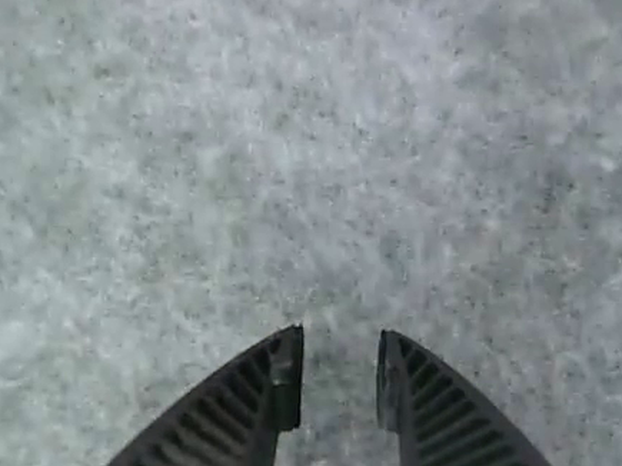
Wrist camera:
Question: what is distance of pixel (511, 70) to the camera
(Unit: centimeters) Digits only.
Answer: 14.2

Question: Give the depth of pixel (162, 170) relative to the camera. (Unit: centimeters) Digits only.
Answer: 14.2

Question: dist pixel (162, 170) to pixel (311, 125)? (Unit: centimeters) Digits only.
Answer: 3.3

Question: Roughly how far is pixel (458, 335) from pixel (511, 70) in the actual scene? (Unit: centimeters) Digits only.
Answer: 6.0

Question: In this photo, does pixel (331, 240) lie less than 7.4 cm from the point the shot was taken from?
Answer: No.

